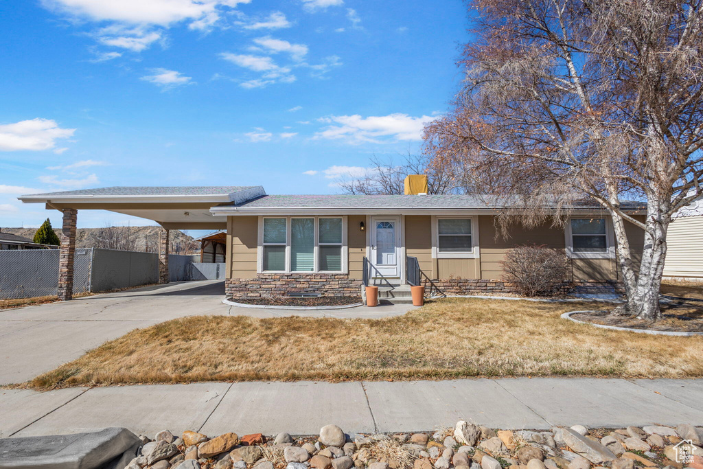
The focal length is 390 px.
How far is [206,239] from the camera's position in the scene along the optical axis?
21.6m

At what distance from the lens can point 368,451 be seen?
3010 mm

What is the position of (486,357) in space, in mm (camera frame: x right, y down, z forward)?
(1809, 1648, 5242)

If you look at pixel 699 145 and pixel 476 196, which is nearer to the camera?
pixel 699 145

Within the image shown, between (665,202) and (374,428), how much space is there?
22.9 ft

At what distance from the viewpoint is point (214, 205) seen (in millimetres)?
11016

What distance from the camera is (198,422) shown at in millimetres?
3480

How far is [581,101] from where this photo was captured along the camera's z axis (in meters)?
8.32

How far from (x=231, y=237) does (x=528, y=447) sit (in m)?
9.32

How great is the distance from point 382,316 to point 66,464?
5.72m

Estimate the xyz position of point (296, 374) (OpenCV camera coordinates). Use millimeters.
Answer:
(-656, 1661, 4637)

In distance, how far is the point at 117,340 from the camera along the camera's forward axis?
595 centimetres

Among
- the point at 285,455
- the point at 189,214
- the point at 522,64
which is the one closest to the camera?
the point at 285,455

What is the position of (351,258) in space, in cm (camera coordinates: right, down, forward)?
(-1, 67, 1089)

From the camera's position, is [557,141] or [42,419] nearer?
[42,419]

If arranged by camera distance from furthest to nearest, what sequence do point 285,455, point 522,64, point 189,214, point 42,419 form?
point 189,214, point 522,64, point 42,419, point 285,455

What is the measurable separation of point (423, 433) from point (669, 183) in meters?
5.92

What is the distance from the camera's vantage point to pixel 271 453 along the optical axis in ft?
9.78

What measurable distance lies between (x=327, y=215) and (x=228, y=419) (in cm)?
769

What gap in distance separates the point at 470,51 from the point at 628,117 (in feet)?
12.0

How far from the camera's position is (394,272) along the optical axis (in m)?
10.9

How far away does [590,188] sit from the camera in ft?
24.2

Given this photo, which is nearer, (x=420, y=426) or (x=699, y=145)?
(x=420, y=426)
